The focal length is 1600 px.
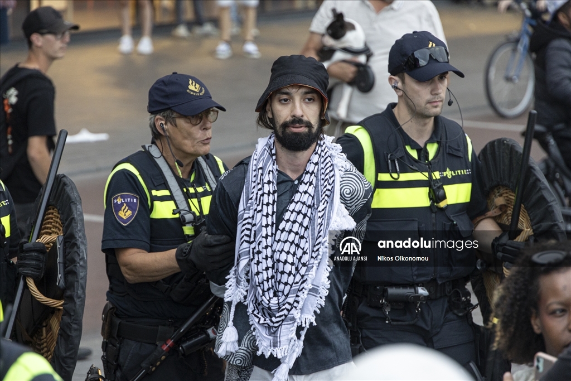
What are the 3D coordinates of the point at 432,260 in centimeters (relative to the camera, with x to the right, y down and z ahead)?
(72, 34, 790)

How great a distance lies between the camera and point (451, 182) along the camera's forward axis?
26.3 feet

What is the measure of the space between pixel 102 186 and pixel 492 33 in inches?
702

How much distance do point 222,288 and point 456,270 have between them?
129 centimetres

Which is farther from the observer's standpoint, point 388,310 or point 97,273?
point 97,273

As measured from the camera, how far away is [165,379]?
794 cm

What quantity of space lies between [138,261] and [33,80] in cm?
349

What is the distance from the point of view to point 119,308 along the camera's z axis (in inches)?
316

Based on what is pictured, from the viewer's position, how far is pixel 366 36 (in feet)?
37.8

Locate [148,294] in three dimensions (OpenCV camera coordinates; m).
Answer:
(-0.68, 0.51, 7.87)

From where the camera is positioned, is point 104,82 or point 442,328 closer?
point 442,328

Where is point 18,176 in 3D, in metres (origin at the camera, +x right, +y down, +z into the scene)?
(-1.78, -0.09, 10.67)

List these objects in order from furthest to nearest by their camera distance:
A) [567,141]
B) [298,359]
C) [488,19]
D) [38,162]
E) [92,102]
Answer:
[488,19] > [92,102] > [567,141] > [38,162] > [298,359]

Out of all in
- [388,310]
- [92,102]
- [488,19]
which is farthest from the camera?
[488,19]

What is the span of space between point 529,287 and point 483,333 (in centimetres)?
281

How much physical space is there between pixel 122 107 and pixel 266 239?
1704 cm

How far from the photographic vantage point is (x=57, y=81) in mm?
25078

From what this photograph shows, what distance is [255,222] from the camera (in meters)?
6.68

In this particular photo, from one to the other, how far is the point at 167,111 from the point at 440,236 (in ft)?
5.07

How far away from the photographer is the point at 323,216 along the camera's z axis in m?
6.72

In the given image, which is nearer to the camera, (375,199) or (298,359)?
(298,359)

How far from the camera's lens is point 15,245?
313 inches

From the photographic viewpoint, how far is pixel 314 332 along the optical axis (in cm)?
664
